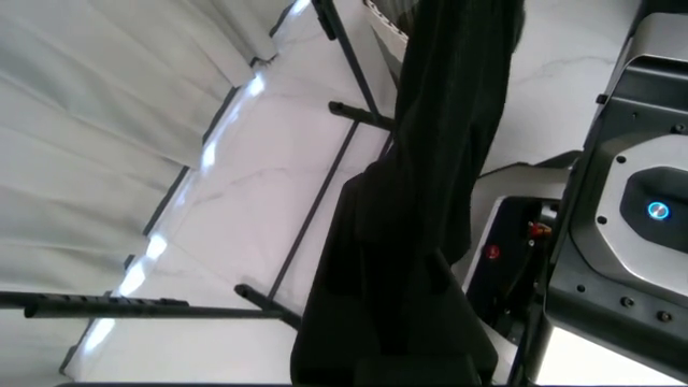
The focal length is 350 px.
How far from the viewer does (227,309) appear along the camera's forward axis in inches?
32.24

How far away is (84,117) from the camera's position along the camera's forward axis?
3.460ft

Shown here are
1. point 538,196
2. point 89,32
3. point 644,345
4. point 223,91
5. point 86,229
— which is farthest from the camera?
point 223,91

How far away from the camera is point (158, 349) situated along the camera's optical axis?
1215 millimetres

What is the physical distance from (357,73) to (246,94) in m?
0.691

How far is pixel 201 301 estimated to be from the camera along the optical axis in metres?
1.222

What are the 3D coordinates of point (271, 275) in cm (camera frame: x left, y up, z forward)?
(23.7, -27.2, 117.3)

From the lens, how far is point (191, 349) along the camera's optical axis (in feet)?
3.866

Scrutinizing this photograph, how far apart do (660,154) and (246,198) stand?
1185mm

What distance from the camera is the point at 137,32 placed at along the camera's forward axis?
44.55 inches

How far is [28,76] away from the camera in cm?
92.6

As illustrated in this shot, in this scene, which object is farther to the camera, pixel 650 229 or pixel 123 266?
pixel 123 266

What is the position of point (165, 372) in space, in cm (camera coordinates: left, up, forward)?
(60.4, -60.7, 118.0)

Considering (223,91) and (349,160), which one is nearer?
(349,160)

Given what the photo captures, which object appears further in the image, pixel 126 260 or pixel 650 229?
pixel 126 260

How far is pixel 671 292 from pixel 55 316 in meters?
0.685

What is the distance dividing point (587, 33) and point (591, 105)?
0.261 meters

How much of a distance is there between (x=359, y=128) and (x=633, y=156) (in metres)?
0.983

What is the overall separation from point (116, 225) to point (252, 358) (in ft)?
2.296

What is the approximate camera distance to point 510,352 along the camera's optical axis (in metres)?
0.680

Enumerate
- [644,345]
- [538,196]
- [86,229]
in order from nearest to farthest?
[644,345] → [538,196] → [86,229]

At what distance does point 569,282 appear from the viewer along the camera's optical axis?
306 mm

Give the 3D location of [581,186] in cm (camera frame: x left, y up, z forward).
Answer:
(-22.6, 0.8, 32.9)
